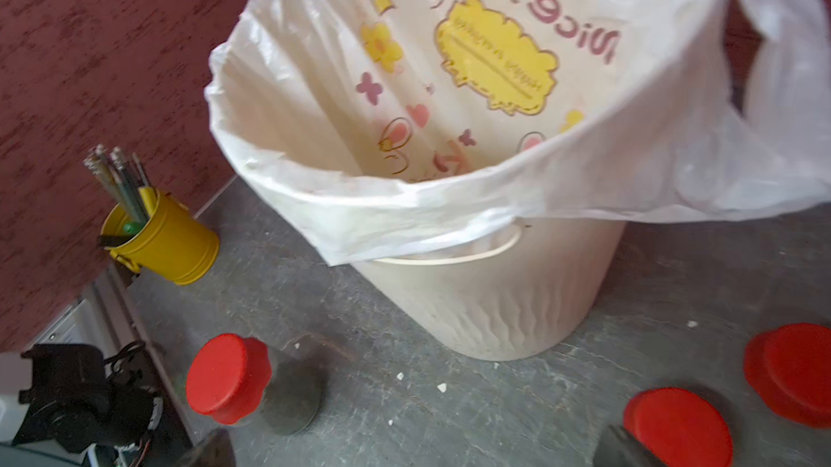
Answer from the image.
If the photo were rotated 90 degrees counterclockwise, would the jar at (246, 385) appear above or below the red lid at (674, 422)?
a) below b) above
a)
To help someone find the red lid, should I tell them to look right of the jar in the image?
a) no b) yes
b)
